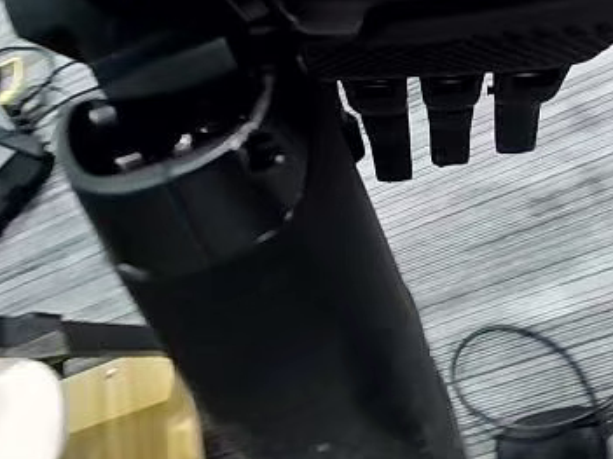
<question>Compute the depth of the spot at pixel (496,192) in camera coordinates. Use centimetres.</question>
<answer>56.5 cm</answer>
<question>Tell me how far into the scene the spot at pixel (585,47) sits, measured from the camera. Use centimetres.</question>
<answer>6.4 cm</answer>
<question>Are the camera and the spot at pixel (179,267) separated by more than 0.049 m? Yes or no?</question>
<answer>yes</answer>
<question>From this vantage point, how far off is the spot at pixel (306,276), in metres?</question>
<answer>0.079 m</answer>
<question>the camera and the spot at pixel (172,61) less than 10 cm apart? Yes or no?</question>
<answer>yes</answer>
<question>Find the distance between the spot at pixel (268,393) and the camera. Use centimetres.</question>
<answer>8.7 cm</answer>
